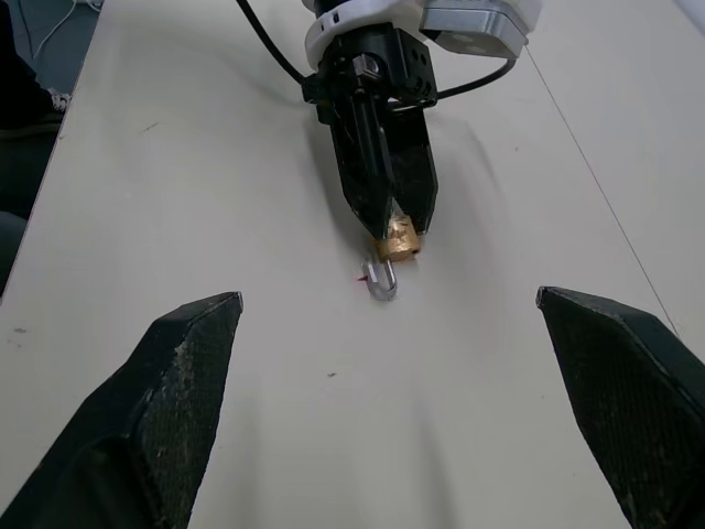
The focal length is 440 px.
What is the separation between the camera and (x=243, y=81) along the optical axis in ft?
0.96

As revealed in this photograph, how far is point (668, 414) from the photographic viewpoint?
6.2 centimetres

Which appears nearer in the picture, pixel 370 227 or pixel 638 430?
pixel 638 430

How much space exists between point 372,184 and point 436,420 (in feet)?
0.39

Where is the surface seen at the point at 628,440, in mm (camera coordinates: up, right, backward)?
(-29, 46, -71)

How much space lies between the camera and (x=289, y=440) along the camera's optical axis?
19.1 cm

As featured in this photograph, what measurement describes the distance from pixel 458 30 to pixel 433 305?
0.14 metres

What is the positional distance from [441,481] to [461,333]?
0.08 meters

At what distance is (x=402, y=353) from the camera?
0.23 meters

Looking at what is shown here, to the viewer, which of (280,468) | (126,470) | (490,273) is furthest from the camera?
(490,273)

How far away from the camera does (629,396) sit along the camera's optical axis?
70 millimetres

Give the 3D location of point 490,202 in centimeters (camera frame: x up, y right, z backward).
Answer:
(4.3, 9.9, -29.9)

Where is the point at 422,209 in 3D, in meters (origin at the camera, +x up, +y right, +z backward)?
(0.031, 0.043, -0.251)

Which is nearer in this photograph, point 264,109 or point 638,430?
point 638,430

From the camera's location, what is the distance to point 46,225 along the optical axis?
0.707ft

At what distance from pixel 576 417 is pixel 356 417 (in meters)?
0.13

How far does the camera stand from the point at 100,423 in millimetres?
57

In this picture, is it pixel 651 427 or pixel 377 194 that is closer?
pixel 651 427

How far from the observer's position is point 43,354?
185 millimetres

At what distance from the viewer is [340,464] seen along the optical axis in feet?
0.63

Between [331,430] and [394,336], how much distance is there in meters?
0.06

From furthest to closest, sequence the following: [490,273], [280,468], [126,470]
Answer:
[490,273] → [280,468] → [126,470]

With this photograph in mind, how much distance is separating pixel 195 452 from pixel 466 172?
0.28 metres
